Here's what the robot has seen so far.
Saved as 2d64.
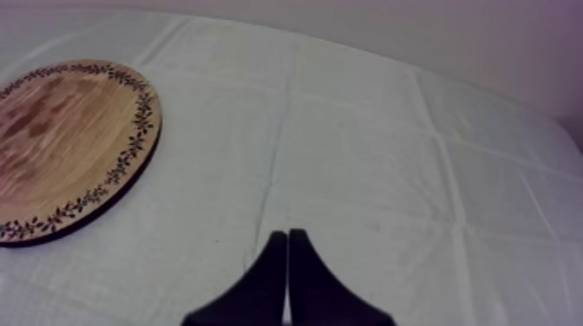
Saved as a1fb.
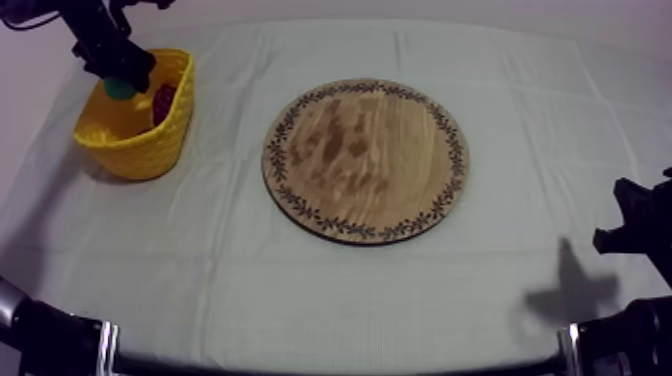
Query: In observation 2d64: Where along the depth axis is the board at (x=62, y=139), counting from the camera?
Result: 313 millimetres
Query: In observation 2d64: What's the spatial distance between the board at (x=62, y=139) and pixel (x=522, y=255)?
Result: 571 millimetres
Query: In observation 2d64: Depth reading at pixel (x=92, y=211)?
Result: 258 millimetres
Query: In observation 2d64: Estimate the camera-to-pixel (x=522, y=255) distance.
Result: 348 millimetres
